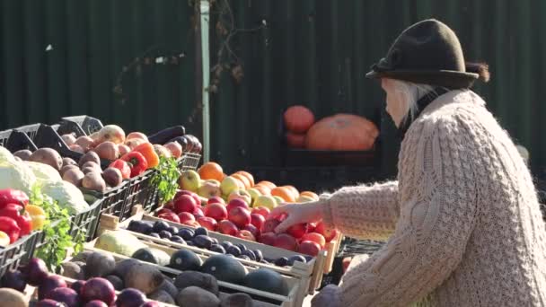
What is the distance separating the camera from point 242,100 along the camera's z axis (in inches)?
340

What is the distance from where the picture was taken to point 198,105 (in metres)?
8.37

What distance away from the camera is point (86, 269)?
11.0ft

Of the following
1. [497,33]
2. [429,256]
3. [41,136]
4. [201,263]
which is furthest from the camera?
[497,33]

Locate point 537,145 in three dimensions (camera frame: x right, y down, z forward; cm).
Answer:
(242, -7, 834)

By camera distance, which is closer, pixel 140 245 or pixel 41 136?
pixel 140 245

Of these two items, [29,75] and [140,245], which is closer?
[140,245]

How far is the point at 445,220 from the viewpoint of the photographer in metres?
2.81

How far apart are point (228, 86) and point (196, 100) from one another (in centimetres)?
36

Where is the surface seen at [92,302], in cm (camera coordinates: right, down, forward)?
(-57, 47, 288)

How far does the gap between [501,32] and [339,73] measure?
4.97 ft

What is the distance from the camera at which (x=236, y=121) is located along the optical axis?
867 cm

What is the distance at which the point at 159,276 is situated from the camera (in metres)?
3.27

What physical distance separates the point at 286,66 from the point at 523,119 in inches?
88.2

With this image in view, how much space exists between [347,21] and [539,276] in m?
5.69

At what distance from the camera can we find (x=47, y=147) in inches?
189

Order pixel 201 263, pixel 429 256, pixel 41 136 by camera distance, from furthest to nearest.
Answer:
pixel 41 136, pixel 201 263, pixel 429 256

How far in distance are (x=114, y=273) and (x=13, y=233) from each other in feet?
1.58

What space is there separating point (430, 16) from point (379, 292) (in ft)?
18.8

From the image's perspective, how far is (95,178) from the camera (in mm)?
4082

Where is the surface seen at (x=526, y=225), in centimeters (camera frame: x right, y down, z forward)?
(83, 24, 297)

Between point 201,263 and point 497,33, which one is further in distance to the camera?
point 497,33

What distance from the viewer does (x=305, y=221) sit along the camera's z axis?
4.01 metres
